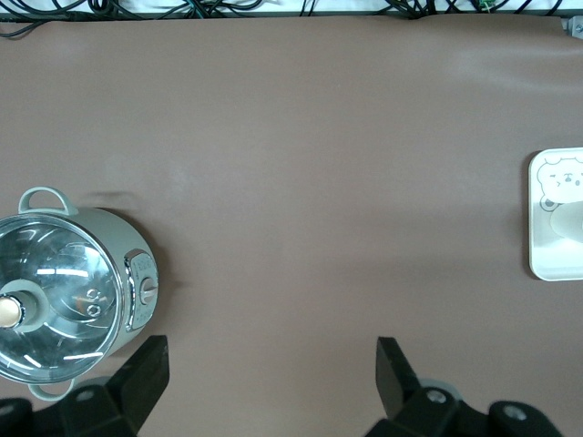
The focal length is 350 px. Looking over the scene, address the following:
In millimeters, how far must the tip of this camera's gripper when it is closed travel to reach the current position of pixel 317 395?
521

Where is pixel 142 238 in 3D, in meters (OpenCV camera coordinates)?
(-0.251, 0.027, 0.581)

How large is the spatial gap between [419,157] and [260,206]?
281 millimetres

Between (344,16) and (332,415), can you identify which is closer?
(344,16)

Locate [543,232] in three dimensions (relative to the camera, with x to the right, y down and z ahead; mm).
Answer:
(422, 17, 593)

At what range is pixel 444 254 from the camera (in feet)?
1.979

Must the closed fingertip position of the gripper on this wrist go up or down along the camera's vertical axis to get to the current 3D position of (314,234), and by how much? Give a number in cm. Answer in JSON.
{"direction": "up", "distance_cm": 4.2}

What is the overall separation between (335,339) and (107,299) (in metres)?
0.378

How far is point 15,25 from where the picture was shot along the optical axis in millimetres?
599

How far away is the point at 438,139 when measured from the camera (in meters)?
0.592

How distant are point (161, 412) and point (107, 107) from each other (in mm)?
548

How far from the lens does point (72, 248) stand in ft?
1.854

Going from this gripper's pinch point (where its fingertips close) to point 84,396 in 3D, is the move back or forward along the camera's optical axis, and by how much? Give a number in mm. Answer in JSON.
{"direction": "back", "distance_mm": 60}

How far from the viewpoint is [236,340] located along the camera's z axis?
0.621 metres

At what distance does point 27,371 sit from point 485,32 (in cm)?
88.9

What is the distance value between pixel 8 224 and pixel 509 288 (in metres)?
0.782

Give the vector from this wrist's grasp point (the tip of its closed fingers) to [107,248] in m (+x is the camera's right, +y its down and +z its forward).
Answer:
(-0.249, -0.027, 0.322)

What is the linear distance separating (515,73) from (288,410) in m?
0.696

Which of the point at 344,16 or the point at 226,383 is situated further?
the point at 226,383

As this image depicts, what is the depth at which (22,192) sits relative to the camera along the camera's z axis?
61.4 cm

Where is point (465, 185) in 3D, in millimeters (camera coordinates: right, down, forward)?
(291, -63, 595)

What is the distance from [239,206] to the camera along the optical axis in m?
0.607

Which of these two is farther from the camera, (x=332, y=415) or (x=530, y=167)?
(x=332, y=415)

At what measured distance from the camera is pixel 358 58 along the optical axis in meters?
0.588

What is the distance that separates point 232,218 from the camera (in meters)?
0.609
